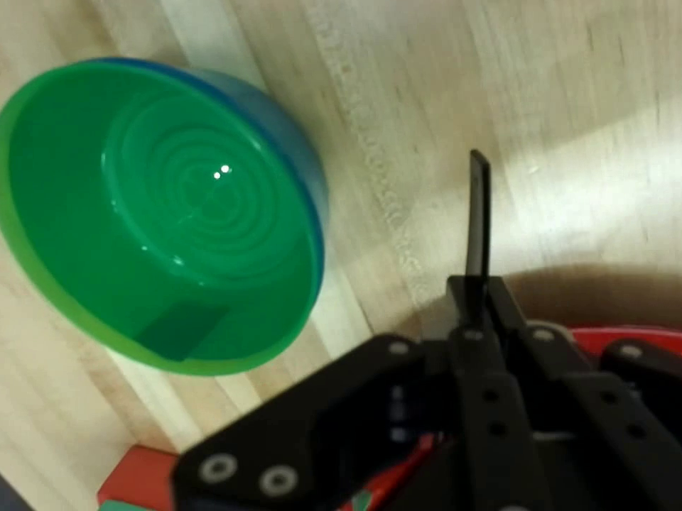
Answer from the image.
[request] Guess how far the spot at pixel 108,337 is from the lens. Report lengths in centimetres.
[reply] 22.3 cm
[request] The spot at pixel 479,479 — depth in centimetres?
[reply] 7.2 cm
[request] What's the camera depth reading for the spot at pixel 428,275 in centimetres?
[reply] 23.0 cm
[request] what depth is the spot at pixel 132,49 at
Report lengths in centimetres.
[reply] 21.7 cm
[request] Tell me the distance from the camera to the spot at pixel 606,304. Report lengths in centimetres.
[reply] 21.3 cm
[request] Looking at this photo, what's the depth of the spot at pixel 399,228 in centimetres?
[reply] 22.2 cm
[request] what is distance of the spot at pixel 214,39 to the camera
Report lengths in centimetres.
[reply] 20.5 cm
